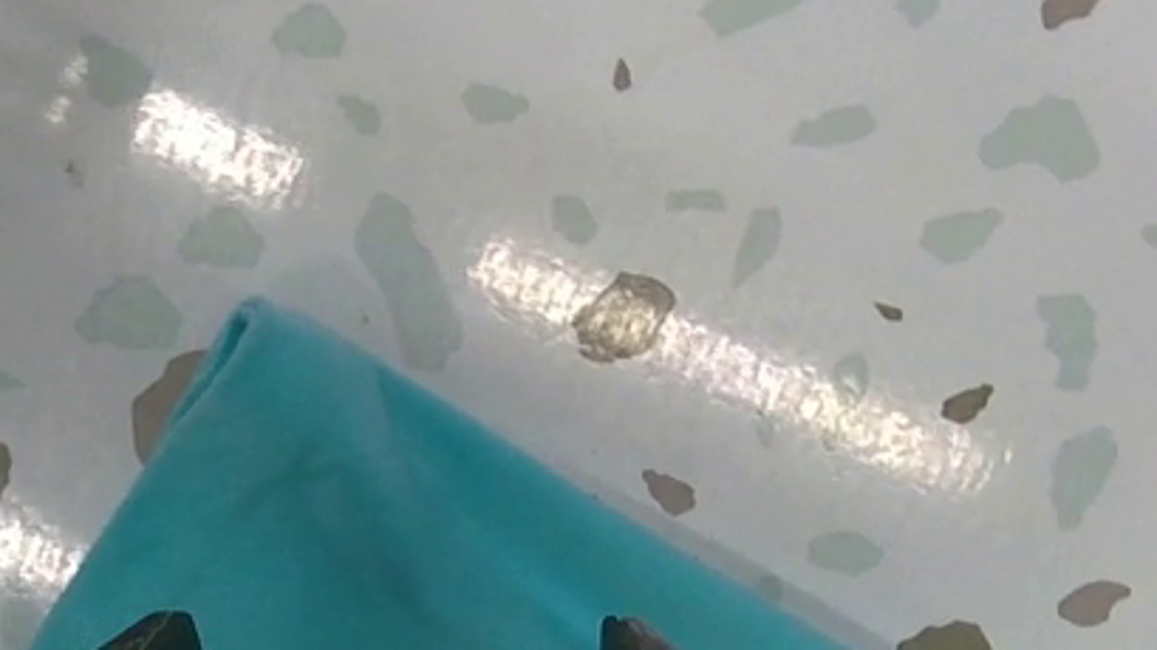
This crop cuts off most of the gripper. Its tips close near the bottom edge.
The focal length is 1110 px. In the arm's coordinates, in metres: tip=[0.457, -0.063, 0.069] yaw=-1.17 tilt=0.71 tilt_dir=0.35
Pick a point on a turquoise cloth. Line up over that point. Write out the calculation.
Turquoise cloth: at (397, 586)
Spot straight below the gripper: (394, 550)
Gap right in the image ≈ 0.000 m
Gap up in the image ≈ -0.007 m
Image right, in the arm's axes = (cos(yaw), sin(yaw)) = (cos(-1.17), sin(-1.17)) = (0.390, -0.921)
Image up, in the arm's axes = (-sin(yaw), cos(yaw)) = (0.921, 0.390)
Move = gap right × image right + gap up × image up = 0.000 × (0.390, -0.921) + (-0.007) × (0.921, 0.390) = (-0.006, -0.003) m
New position = tip + move = (0.457, -0.063) + (-0.006, -0.003) = (0.451, -0.066) m
Distance to move = √((-0.006)² + (-0.003)²) = 0.007 m
Lined up before the move (within 0.02 m)? 0.007 < 0.02, so yes
